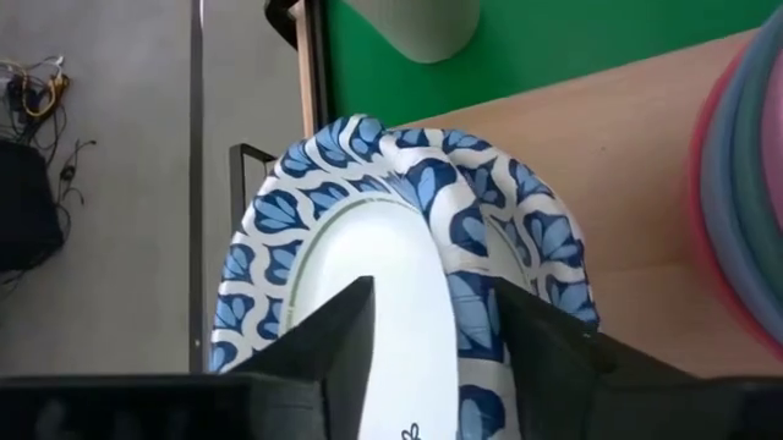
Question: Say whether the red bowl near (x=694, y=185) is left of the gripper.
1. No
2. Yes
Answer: 1. No

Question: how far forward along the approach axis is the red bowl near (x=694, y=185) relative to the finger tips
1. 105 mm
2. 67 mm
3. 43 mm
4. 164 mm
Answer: 3. 43 mm

